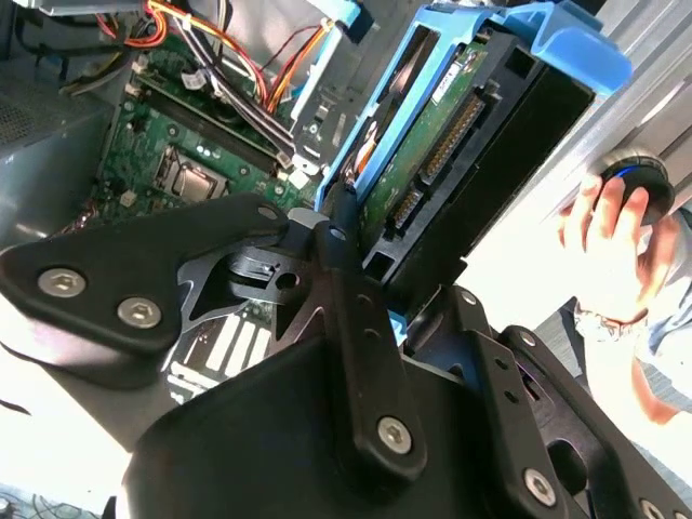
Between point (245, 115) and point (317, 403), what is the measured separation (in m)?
0.300

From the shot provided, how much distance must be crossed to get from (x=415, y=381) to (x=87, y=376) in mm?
59

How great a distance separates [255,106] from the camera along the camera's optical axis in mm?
323

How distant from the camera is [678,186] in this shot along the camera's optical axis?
0.412 metres

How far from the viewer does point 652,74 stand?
14.36 inches

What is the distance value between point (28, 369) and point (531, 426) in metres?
0.086

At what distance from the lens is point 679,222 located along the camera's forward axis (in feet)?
1.381

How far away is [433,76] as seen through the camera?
13.0 centimetres

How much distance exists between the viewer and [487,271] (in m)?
0.483

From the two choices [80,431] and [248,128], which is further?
[248,128]

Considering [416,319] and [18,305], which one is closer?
[18,305]

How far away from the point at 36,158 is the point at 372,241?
0.319 metres

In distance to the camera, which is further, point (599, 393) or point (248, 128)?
point (599, 393)

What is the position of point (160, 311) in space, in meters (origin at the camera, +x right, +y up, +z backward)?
(-0.031, -0.009, -0.072)

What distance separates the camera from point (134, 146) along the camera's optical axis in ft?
1.359

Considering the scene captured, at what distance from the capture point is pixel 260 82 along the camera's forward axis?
31.8cm

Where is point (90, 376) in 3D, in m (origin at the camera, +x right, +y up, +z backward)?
(-0.040, -0.019, -0.066)
